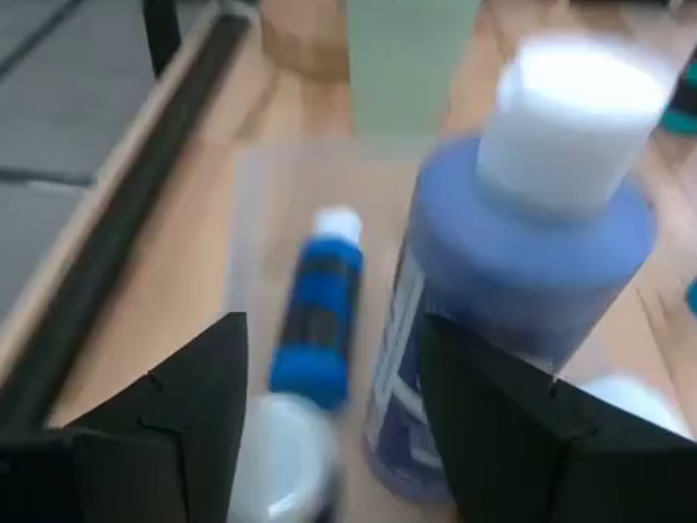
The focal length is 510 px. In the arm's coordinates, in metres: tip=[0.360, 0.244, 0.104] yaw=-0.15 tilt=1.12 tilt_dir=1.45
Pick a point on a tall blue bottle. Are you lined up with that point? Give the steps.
Tall blue bottle: at (530, 275)
Going straight down, the gripper lands at: (346, 508)
Error right in the picture ≈ 0.033 m
Error up in the picture ≈ -0.004 m
Picture right, in the arm's axes = (cos(yaw), sin(yaw)) = (cos(-0.15), sin(-0.15)) = (0.989, -0.149)
Picture up, in the arm's axes = (-sin(yaw), cos(yaw)) = (0.149, 0.989)
Move = error right × picture right + error up × picture up = 0.033 × (0.989, -0.149) + (-0.004) × (0.149, 0.989) = (0.032, -0.009) m
New position = tip + move = (0.360, 0.244) + (0.032, -0.009) = (0.392, 0.235) m
Distance to move = √(0.032² + (-0.009)²) = 0.033 m
Lined up (within 0.02 m)? 0.033 ≥ 0.02, so no
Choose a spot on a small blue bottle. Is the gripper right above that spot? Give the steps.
Small blue bottle: at (320, 314)
Going straight down, the gripper lands at: (346, 508)
Error right in the picture ≈ -0.006 m
Error up in the picture ≈ 0.065 m
Picture right, in the arm's axes = (cos(yaw), sin(yaw)) = (cos(-0.15), sin(-0.15)) = (0.989, -0.149)
Picture up, in the arm's axes = (-sin(yaw), cos(yaw)) = (0.149, 0.989)
Move = error right × picture right + error up × picture up = -0.006 × (0.989, -0.149) + 0.065 × (0.149, 0.989) = (0.004, 0.065) m
New position = tip + move = (0.360, 0.244) + (0.004, 0.065) = (0.364, 0.309) m
Distance to move = √(0.004² + 0.065²) = 0.065 m
Lined up (within 0.02 m)? 0.065 ≥ 0.02, so no
